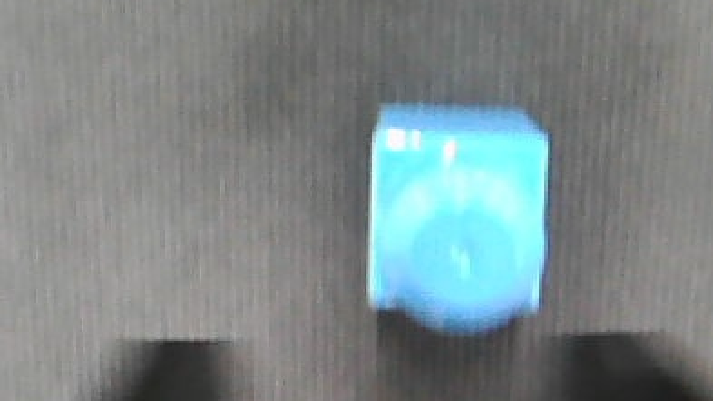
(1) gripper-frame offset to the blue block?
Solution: 1 cm right; 1 cm up; 4 cm forward.
